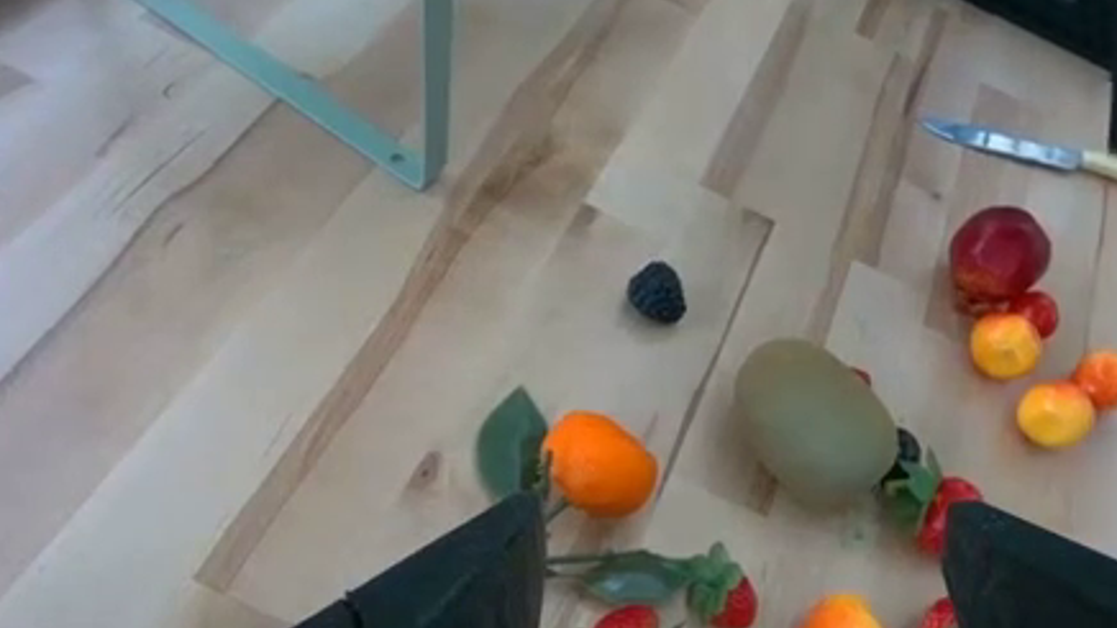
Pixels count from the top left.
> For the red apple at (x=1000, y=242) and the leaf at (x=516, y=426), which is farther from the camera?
The red apple, I'd say.
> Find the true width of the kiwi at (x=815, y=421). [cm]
roughly 7.1 cm
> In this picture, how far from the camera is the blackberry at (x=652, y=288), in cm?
Estimated at 35.7 cm.
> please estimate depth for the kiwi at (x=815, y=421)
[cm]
31.8 cm or so.
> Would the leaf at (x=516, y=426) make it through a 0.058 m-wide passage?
Yes.
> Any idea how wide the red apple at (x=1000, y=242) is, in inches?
Just about 1.8 in.
